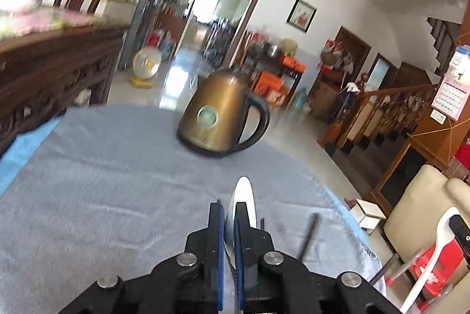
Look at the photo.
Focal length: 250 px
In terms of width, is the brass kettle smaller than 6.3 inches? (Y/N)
N.
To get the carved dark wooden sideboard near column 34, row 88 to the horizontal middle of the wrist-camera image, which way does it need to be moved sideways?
Right.
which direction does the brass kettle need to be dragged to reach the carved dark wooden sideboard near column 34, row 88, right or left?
Left.
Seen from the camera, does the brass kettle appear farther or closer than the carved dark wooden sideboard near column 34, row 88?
Farther.
